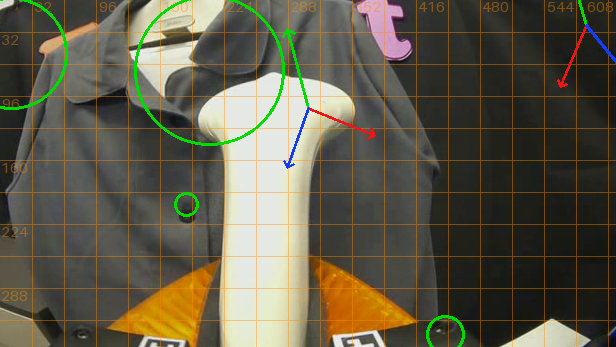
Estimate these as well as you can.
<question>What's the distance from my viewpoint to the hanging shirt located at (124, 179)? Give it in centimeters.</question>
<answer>23.6 cm</answer>
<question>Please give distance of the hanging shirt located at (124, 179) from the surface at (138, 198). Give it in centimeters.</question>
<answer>2.5 cm</answer>
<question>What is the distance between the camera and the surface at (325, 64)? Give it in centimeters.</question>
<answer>26.5 cm</answer>
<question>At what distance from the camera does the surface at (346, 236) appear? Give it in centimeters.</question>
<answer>25.1 cm</answer>
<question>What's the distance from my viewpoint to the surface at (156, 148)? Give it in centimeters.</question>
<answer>23.9 cm</answer>
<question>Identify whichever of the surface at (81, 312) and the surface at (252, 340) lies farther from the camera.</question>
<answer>the surface at (81, 312)</answer>
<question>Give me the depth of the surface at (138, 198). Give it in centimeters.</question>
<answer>23.7 cm</answer>
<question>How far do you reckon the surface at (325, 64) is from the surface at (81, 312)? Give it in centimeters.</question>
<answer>37.8 cm</answer>
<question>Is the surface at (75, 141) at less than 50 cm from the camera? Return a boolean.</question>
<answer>true</answer>
